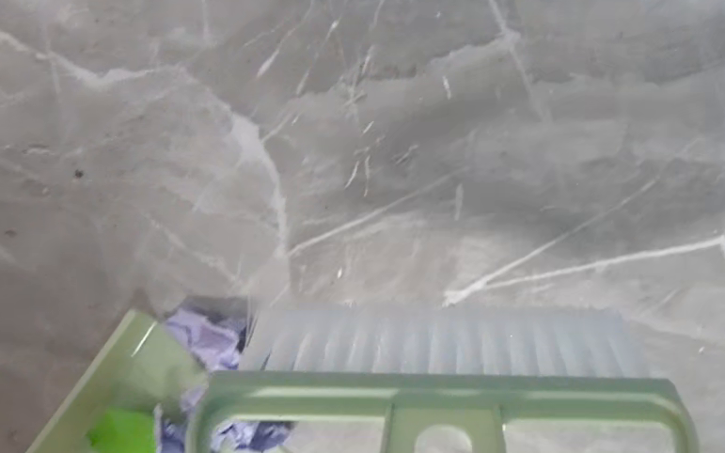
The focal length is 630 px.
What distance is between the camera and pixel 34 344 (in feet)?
0.895

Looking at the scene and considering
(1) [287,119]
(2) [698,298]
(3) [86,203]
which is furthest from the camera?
(3) [86,203]

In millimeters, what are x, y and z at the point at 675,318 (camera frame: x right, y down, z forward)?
(101, 28, 191)

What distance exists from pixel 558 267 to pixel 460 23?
0.278 feet

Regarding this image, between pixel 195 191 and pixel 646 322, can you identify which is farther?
pixel 195 191

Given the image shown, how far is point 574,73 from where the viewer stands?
0.674 feet

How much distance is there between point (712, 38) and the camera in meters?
0.191

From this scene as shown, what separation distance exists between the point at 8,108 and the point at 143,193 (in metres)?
0.070

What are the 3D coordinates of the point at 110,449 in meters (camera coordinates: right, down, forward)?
(-0.092, 0.079, 0.244)

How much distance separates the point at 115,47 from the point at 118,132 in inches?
1.21

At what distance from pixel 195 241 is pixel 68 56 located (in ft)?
0.287

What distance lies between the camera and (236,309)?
0.798ft

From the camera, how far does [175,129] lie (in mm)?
255

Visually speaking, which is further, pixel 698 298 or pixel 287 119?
pixel 287 119

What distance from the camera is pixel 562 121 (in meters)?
0.206

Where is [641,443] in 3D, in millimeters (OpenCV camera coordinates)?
(91, 67, 192)

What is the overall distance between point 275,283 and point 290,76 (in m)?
0.071

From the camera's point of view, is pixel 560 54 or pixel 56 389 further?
pixel 56 389

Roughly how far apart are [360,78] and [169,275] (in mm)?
101

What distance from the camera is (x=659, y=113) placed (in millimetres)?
196

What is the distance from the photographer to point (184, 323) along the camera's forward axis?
25.0 cm

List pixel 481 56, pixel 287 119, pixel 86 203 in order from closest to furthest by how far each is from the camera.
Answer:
pixel 481 56 < pixel 287 119 < pixel 86 203

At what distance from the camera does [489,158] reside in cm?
21.4
